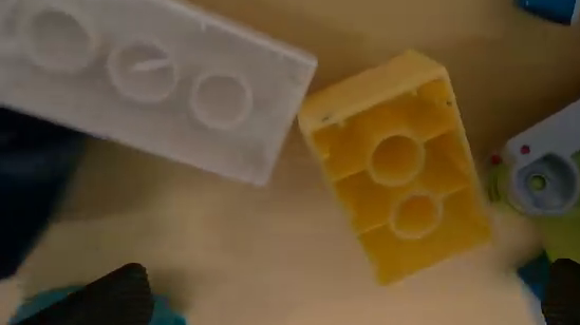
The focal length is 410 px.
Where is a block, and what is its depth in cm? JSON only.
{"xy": [384, 131], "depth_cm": 9.1}
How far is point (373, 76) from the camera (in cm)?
10.1
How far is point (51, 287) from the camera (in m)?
0.113
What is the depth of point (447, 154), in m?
0.098
